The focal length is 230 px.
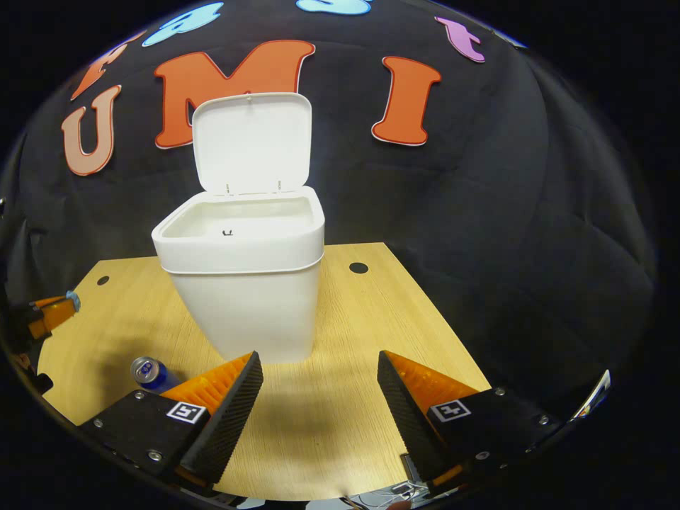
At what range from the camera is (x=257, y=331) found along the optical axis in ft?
0.940

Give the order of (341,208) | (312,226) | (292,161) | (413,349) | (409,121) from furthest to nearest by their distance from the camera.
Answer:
(341,208)
(409,121)
(413,349)
(292,161)
(312,226)

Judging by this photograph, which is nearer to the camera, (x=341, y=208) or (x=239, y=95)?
(x=239, y=95)

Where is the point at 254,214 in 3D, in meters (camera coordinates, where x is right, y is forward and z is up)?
(-0.148, 0.372, 0.082)

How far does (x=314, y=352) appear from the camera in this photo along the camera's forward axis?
38.1 centimetres

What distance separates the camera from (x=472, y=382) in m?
0.311

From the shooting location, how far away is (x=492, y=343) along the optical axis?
66.4 cm

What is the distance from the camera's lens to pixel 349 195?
0.588 meters

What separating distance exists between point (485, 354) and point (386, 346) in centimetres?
63.4

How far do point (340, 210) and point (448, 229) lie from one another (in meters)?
0.359

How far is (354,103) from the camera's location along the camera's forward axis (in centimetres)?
40.4

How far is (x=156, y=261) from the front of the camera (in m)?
0.549

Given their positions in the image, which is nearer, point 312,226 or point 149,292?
point 312,226

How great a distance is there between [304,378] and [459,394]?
0.318 m

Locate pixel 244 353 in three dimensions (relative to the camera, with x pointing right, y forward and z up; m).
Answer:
(-0.156, 0.324, -0.187)

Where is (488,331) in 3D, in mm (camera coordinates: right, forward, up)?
(561, 670, -310)

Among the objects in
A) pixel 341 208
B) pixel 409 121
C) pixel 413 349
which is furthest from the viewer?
pixel 341 208

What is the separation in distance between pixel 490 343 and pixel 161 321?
105.1cm

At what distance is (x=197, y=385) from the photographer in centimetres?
8.2

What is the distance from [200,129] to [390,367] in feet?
1.344

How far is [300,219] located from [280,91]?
0.321 m

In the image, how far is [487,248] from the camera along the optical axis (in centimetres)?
60.6
